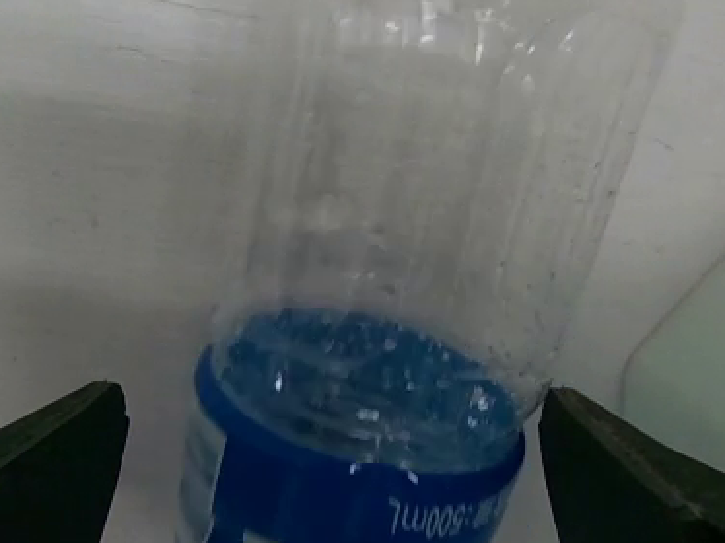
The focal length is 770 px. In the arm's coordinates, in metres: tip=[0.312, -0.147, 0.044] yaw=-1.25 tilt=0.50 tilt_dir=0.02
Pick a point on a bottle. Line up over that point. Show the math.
Bottle: pixel (473, 0)
Where the gripper would land: (329, 400)
Error right in the image ≈ 0.033 m
Error up in the image ≈ 0.072 m
Image right, in the arm's axes = (cos(yaw), sin(yaw)) = (cos(-1.25), sin(-1.25)) = (0.315, -0.949)
Image up, in the arm's axes = (-sin(yaw), cos(yaw)) = (0.949, 0.315)
Move = error right × image right + error up × image up = 0.033 × (0.315, -0.949) + 0.072 × (0.949, 0.315) = (0.079, -0.009) m
Target = tip + move = (0.312, -0.147) + (0.079, -0.009) = (0.391, -0.156) m
Distance to move = √(0.079² + (-0.009)²) = 0.080 m
Lined up before the move (within 0.02 m)? 0.080 ≥ 0.02, so no
